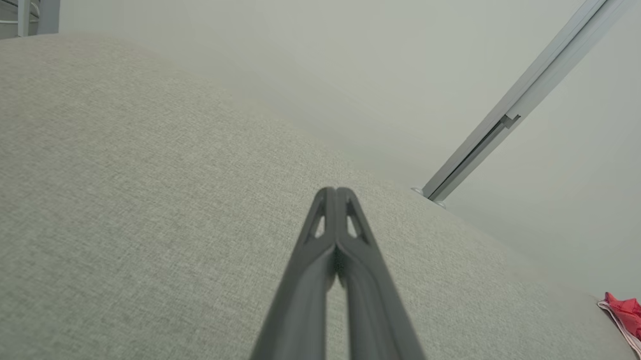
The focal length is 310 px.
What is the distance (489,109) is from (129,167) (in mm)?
663

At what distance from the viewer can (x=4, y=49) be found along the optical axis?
0.986 feet

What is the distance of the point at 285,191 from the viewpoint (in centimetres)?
30.8

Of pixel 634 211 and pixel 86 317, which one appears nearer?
pixel 86 317

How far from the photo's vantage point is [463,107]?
66.0 centimetres

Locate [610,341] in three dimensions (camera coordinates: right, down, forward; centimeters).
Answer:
(38.4, 21.6, 38.1)

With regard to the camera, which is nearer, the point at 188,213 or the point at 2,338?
the point at 2,338

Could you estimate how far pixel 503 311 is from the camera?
31.7 cm

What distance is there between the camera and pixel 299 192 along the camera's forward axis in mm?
316

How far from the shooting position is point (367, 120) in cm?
72.3

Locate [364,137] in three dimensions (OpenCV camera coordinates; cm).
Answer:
(10.4, -10.1, 74.7)

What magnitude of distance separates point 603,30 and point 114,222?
2.596 ft

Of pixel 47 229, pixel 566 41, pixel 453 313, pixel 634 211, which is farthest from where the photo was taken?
pixel 634 211

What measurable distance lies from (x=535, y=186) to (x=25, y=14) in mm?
1398

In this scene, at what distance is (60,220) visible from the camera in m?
0.197

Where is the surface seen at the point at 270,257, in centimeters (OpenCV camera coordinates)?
(-3.7, 5.8, 24.1)

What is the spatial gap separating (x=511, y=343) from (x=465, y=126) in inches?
19.78

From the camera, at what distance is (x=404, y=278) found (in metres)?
0.284

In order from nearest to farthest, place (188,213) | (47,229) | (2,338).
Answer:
(2,338), (47,229), (188,213)

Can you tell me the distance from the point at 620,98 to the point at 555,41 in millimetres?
188

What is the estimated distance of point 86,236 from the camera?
0.197m

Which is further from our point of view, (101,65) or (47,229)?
(101,65)

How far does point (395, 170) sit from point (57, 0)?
0.905 m
